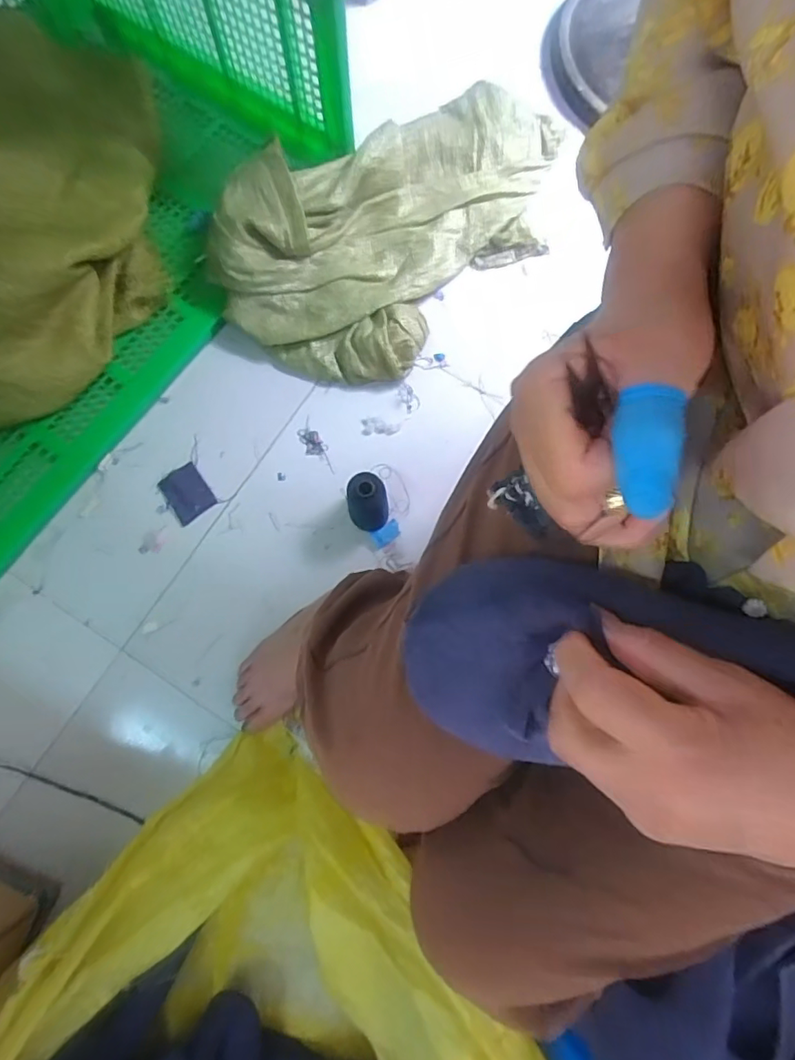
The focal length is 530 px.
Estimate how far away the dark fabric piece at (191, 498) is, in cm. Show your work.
Opposite edges: (171, 471), (201, 515)
Physical size ≈ 7.8 cm
Size in pixels = sqrt((201 - 171)^2 + (515 - 471)^2) = 53 px
Distance from the camera = focal length * physical size / size in pixels = 530 * 7.8 / 53 = 78.0 cm
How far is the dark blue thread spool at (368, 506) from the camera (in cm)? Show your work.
Opposite edges: (368, 472), (368, 532)
Physical size ≈ 8.2 cm
Size in pixels = 532 - 472 = 60 px
Distance from the camera = focal length * physical size / size in pixels = 530 * 8.2 / 60 = 72.4 cm
